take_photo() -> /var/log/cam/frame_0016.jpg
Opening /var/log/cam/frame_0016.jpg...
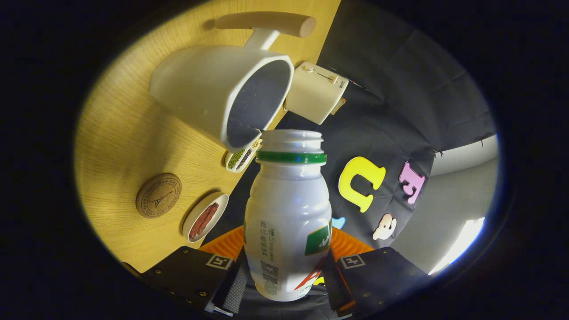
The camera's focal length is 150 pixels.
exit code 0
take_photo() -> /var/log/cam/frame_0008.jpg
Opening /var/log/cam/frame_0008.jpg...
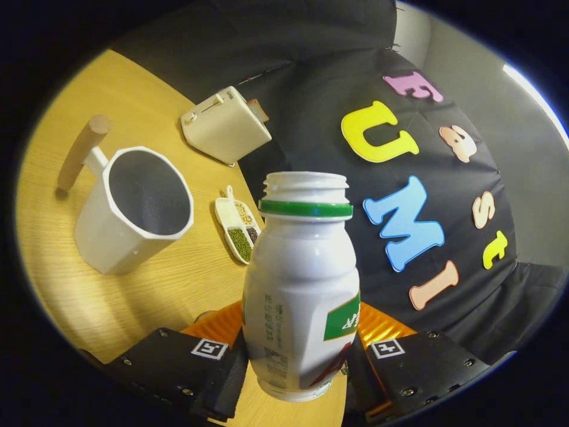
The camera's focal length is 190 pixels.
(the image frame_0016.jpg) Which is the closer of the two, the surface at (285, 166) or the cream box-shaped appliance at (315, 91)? surface at (285, 166)
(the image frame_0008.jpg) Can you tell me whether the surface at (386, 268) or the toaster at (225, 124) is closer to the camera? toaster at (225, 124)
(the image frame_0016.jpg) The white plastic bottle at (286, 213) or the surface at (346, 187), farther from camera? surface at (346, 187)
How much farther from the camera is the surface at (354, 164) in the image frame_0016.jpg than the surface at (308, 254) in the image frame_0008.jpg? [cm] 62.0
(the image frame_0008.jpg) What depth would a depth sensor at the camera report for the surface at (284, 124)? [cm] 68.8
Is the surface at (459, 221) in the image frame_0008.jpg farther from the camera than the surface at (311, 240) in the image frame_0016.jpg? Yep
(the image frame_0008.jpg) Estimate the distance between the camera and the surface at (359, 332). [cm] 7.8
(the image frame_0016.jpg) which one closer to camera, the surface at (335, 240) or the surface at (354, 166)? surface at (335, 240)
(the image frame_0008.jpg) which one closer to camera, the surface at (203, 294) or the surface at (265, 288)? surface at (265, 288)
